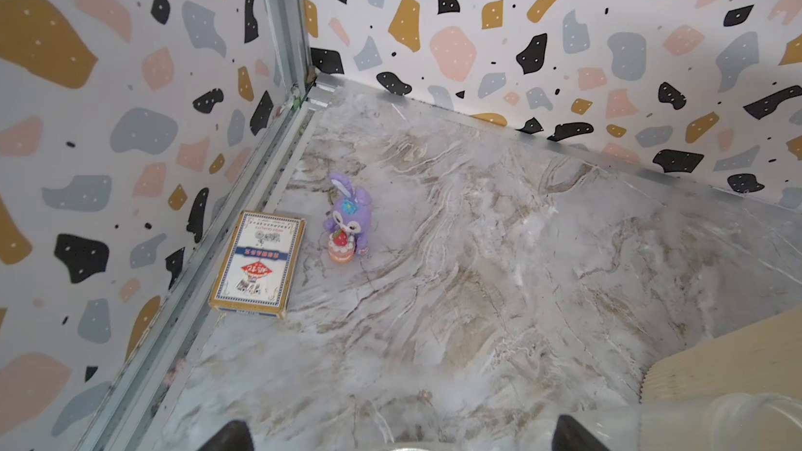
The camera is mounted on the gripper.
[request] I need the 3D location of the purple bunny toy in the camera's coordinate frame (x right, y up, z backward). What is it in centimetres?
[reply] (-5.0, 2.4, -29.1)
